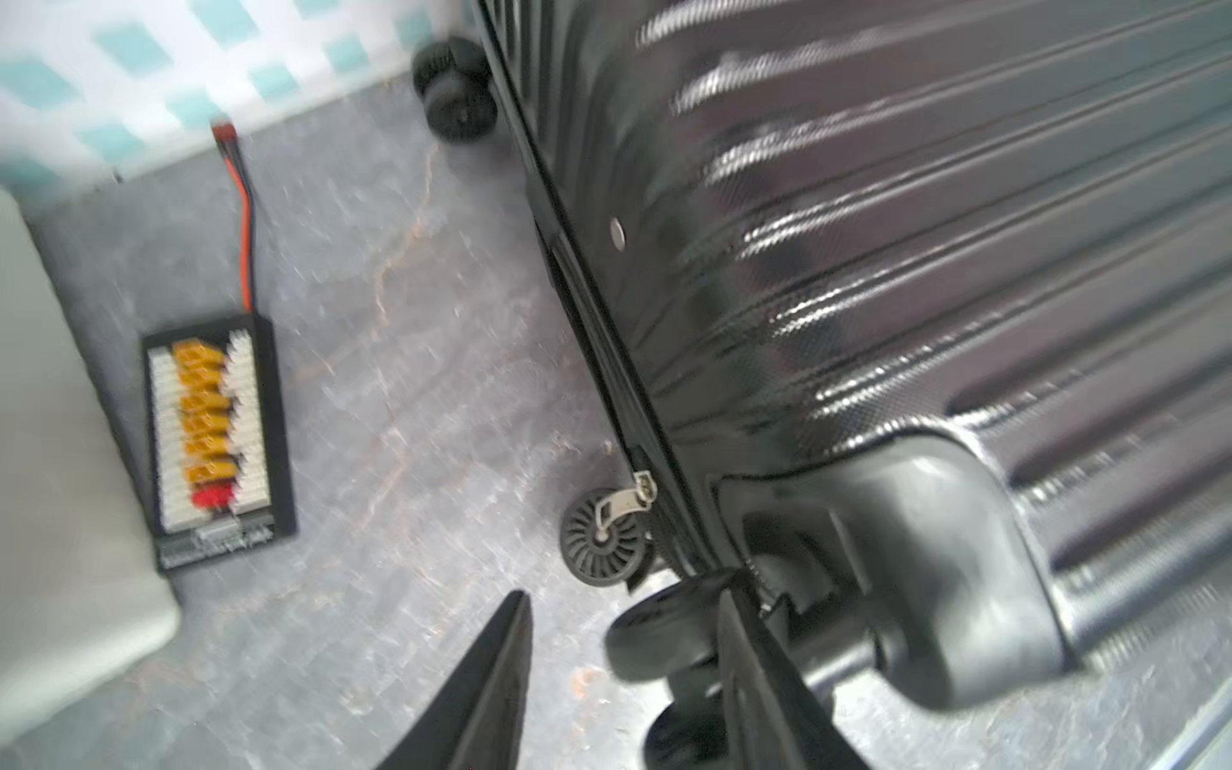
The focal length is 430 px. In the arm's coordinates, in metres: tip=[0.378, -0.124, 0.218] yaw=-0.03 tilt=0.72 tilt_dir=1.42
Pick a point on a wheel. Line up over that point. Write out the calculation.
Wheel: pixel (649, 634)
Where the gripper would land: (590, 541)
Gap right in the picture ≈ 0.010 m
Gap up in the picture ≈ -0.009 m
Picture right, in the arm's axes = (cos(yaw), sin(yaw)) = (cos(-0.03), sin(-0.03)) = (1.000, -0.030)
Picture up, in the arm's axes = (-sin(yaw), cos(yaw)) = (0.030, 1.000)
Move = gap right · picture right + gap up · picture up = 0.010 · (1.000, -0.030) + (-0.009) · (0.030, 1.000) = (0.010, -0.009) m
Target = tip + move = (0.378, -0.124) + (0.010, -0.009) = (0.388, -0.133) m
Length of the move = √(0.010² + (-0.009)²) = 0.013 m
Already lined up (within 0.02 m)? 0.013 < 0.02, so yes
